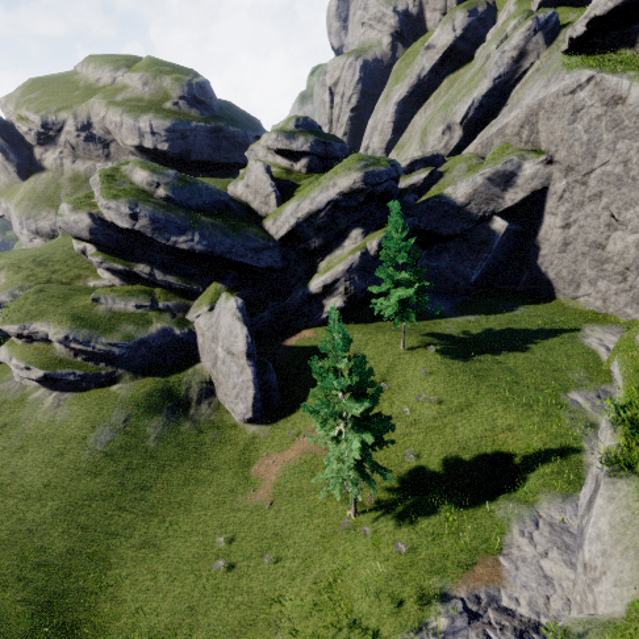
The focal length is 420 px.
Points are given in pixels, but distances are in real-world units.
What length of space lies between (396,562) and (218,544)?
33.2 ft

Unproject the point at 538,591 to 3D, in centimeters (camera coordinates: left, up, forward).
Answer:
(-731, -900, 1414)

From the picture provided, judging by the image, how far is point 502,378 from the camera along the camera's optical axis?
2658 cm

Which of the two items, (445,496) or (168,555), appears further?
(168,555)

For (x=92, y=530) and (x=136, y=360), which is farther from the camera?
(x=136, y=360)

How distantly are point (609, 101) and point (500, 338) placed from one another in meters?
18.1

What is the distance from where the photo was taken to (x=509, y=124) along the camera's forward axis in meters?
36.6

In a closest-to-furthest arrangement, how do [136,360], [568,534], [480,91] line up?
[568,534]
[136,360]
[480,91]

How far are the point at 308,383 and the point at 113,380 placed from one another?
1488cm

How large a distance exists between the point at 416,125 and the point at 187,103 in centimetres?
3194

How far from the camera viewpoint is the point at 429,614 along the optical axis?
1394 cm

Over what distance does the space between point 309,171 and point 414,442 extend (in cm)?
2797

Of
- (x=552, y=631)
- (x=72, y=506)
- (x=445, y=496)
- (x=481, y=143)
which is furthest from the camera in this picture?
(x=481, y=143)

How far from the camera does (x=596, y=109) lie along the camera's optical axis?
29.1 m

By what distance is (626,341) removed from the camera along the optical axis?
2722 cm

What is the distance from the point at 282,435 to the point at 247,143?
44.1 meters

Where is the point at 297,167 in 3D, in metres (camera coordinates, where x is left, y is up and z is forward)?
(2.08, 15.06, 41.05)

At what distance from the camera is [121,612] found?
20.2 m

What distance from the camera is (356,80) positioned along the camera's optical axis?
64898 mm

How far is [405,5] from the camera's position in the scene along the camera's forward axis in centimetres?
6469

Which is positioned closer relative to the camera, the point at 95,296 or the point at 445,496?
the point at 445,496

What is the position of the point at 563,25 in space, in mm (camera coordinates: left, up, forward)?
(-25790, 31092, 42795)

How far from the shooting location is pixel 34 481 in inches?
1027
